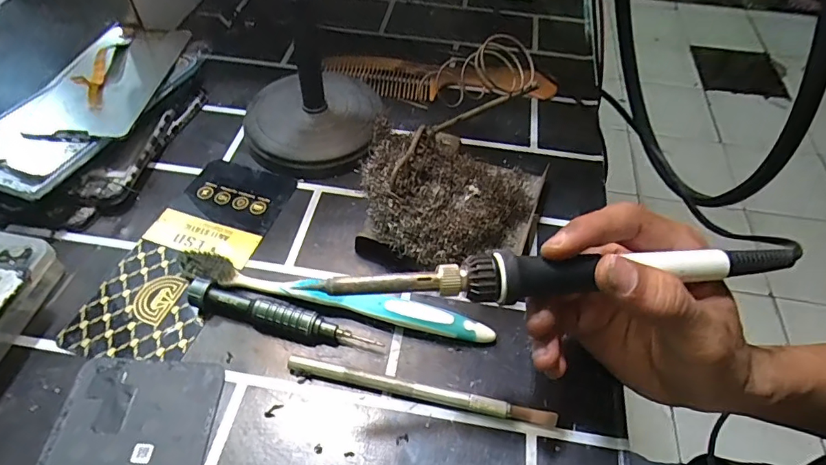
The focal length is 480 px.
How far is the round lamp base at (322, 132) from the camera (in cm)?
36.5
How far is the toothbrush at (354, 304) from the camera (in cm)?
27.9
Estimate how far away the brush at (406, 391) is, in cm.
25.1
